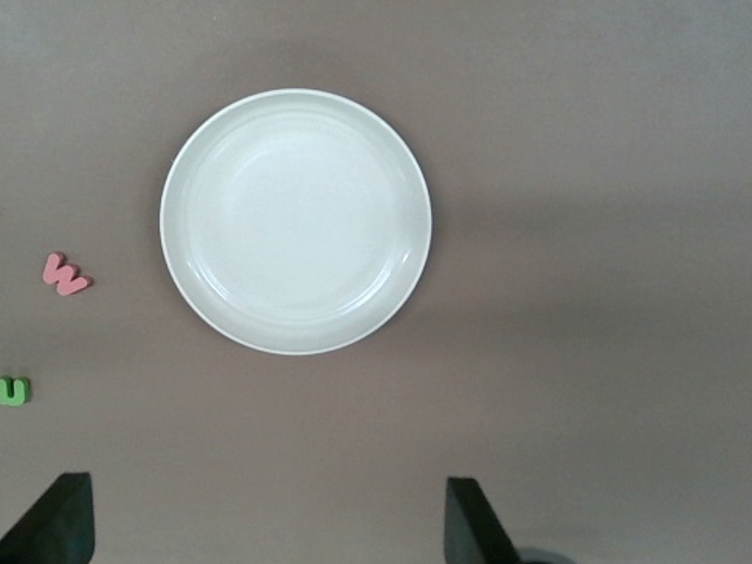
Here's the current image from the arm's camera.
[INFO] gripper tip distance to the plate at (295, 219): 12.2 in
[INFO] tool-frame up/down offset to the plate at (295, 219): 2.6 in up
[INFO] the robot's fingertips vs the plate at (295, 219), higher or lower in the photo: lower
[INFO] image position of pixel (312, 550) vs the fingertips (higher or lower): lower
